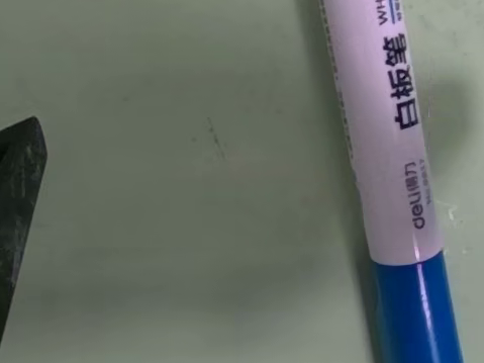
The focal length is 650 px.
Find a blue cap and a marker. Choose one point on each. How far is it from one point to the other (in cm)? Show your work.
Blue cap: at (416, 312), depth: about 13.9 cm
Marker: at (407, 242), depth: about 13.5 cm
Gap across the image: about 1.6 cm
Depth gap = 13.9 - 13.5 = 0.4 cm
Straight-line distance = sqrt(gap across the image^2 + depth gap^2) = sqrt(1.6^2 + 0.4^2) = 1.6 cm
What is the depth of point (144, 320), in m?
0.152
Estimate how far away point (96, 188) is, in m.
0.145
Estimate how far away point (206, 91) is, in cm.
14.2
